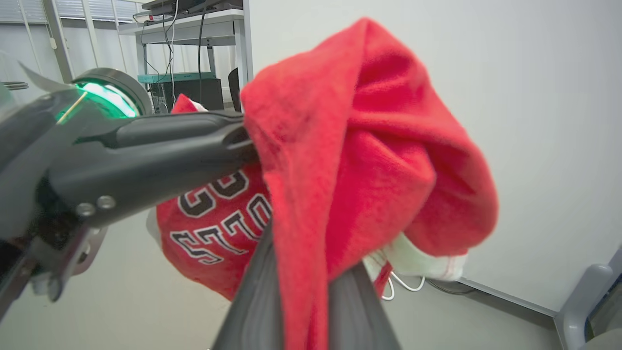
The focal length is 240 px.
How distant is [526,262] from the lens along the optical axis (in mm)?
547

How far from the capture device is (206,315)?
2.008 ft

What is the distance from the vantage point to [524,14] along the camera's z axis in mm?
408

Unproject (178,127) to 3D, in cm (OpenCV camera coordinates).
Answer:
(-4.8, -1.7, 8.6)

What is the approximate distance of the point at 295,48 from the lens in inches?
26.79

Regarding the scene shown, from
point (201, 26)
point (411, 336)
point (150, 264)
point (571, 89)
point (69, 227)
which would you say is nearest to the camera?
point (69, 227)

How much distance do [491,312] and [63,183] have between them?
0.898 meters

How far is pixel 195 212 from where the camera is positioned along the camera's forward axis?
107 mm

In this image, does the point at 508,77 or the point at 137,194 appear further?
the point at 508,77

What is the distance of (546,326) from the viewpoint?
591 millimetres

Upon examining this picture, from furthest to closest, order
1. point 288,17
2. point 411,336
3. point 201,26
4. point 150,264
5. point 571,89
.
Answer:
1. point 201,26
2. point 150,264
3. point 288,17
4. point 411,336
5. point 571,89

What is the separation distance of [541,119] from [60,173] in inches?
26.05

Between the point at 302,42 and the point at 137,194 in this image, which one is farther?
the point at 302,42

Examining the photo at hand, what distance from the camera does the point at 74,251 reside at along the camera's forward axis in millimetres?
77

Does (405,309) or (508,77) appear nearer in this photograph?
(508,77)

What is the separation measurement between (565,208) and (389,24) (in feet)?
1.797

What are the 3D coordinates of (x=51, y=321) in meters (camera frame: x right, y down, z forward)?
(-0.677, 0.387, 0.576)

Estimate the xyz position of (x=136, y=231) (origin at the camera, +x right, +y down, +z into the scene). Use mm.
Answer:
(-679, 225, 919)

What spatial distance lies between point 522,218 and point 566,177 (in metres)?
0.122

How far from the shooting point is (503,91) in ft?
1.529

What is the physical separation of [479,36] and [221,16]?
0.821 meters

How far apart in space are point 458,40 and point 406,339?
0.692 meters

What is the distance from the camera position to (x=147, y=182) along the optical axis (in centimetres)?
7.7
